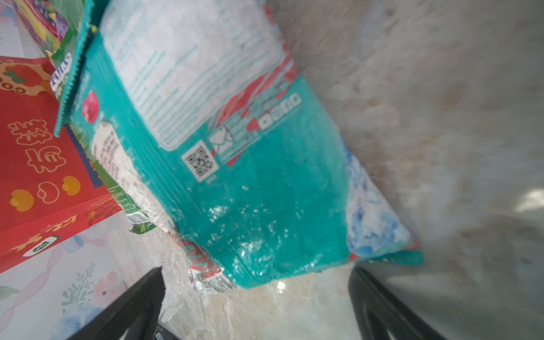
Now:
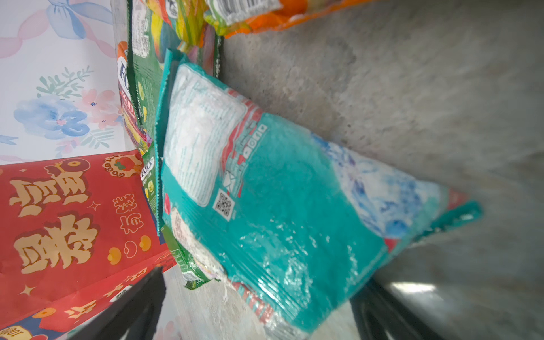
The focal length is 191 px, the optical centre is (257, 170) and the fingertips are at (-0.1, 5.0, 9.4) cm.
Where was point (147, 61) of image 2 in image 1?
out of view
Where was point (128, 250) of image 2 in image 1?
[45, 193]
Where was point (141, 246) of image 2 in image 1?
[65, 190]
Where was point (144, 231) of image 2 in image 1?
[68, 170]
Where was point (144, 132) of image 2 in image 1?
[52, 21]
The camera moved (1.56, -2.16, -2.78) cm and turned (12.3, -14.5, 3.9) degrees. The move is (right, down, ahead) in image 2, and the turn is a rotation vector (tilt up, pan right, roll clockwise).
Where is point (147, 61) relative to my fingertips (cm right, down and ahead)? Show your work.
Same point in image 1: out of view, so can't triangulate
Estimated depth ≈ 16.1 cm
Right of the camera ≈ -9.2 cm
Down from the camera ≈ -8.6 cm
From the fingertips = (right, down, depth) - fingertips = (-9.2, -8.6, 16.1) - (-0.1, 5.0, 9.4) = (-9.1, -13.6, 6.7) cm
Between the fingers? no
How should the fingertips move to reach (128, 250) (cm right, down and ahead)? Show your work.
Same point in image 1: (45, 193)
Lens distortion: small, but non-square pixels can throw off triangulation
Estimated depth ≈ 27.5 cm
Right of the camera ≈ -18.5 cm
Down from the camera ≈ 10.8 cm
From the fingertips = (right, down, depth) - fingertips = (-18.5, 10.8, 27.5) - (-0.1, 5.0, 9.4) = (-18.4, 5.8, 18.1) cm
Between the fingers? no
